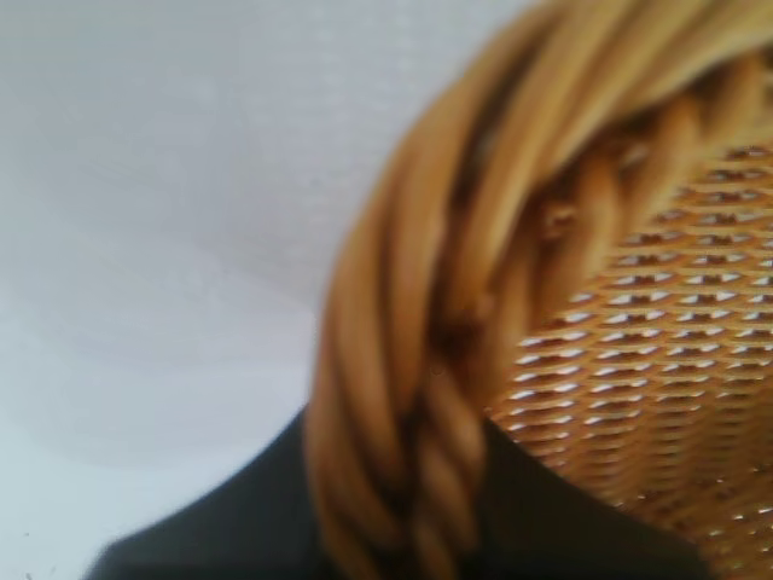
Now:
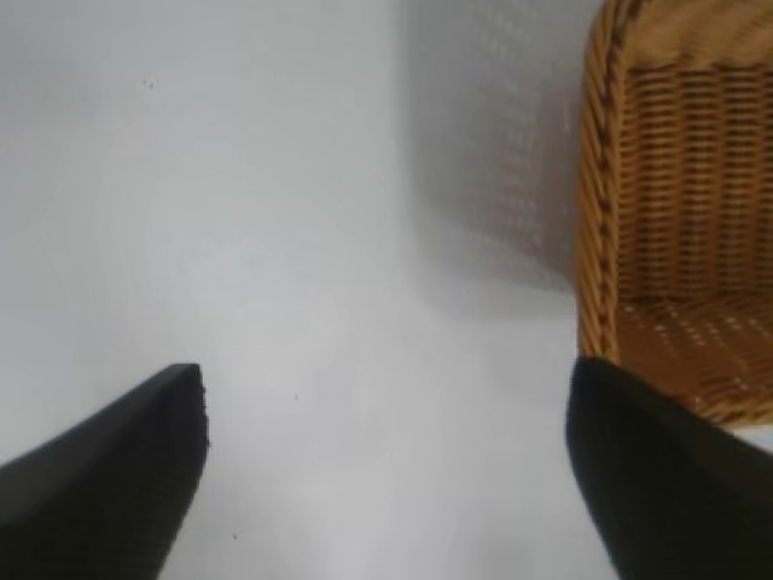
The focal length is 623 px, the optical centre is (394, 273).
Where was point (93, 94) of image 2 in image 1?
out of view
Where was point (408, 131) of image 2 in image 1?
out of view
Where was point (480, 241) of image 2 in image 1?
out of view
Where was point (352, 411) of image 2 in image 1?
out of view
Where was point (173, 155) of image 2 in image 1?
out of view
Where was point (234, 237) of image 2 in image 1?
out of view
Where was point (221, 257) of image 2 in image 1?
out of view
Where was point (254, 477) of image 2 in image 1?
out of view
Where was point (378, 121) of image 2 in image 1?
out of view
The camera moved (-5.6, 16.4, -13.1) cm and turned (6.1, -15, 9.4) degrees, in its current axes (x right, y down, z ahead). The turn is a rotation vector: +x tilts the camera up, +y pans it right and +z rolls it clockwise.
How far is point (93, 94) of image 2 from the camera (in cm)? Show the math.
Same point in image 1: out of view, so can't triangulate
Estimated depth ≈ 26.9 cm
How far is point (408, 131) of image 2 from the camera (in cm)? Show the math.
Same point in image 1: out of view, so can't triangulate
Estimated depth ≈ 28.2 cm
